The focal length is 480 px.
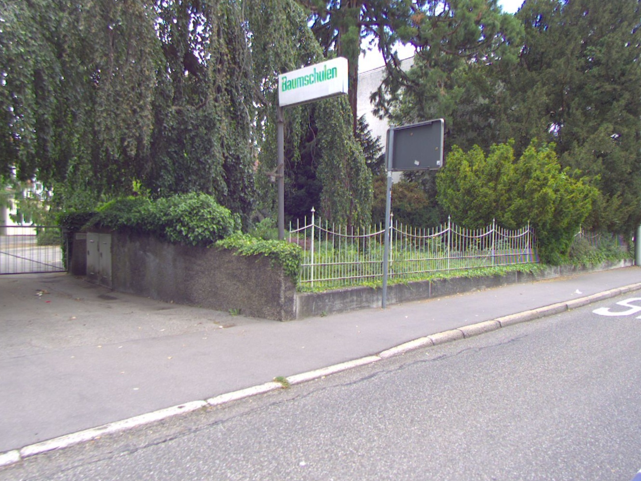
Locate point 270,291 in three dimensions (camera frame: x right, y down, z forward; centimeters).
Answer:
(-79, 76, 743)

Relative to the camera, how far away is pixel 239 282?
7.77 meters

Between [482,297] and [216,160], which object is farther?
[482,297]

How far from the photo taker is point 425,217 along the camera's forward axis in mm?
22044

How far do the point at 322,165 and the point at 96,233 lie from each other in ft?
17.5

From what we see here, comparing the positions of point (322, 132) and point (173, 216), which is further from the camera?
point (322, 132)

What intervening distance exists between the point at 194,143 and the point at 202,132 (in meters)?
0.41

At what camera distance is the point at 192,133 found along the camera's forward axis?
907 centimetres

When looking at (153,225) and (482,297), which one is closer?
(153,225)

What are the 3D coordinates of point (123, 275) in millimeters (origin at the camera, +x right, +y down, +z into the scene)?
(-4054, 696, 9450)

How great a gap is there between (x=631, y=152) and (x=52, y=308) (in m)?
20.4

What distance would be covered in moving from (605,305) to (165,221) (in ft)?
31.1

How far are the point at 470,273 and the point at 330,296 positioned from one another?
15.6 feet

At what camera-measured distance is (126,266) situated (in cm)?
942

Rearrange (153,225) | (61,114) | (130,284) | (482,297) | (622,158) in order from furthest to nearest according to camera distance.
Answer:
(622,158), (482,297), (130,284), (153,225), (61,114)

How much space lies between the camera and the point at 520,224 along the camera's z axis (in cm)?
1498

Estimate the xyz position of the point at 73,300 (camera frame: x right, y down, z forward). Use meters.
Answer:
(-4.35, 1.03, 8.03)

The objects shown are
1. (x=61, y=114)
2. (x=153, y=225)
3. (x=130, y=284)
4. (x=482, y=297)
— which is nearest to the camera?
(x=61, y=114)

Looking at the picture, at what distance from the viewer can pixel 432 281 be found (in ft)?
34.0

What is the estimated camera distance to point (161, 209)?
851 centimetres

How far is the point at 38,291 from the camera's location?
889cm

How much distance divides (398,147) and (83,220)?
8.20 m

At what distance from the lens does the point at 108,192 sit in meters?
12.5
